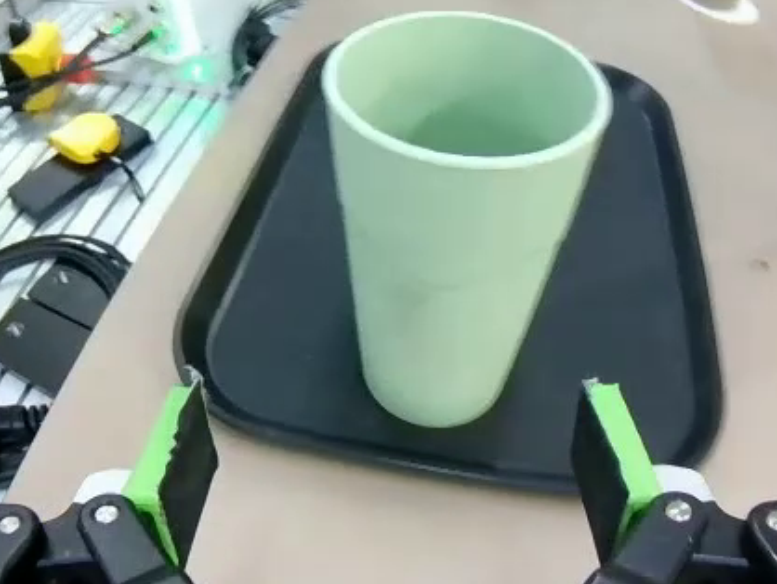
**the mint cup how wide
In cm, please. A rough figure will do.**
Probably around 8 centimeters.

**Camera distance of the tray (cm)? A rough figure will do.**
Somewhere near 32 centimeters.

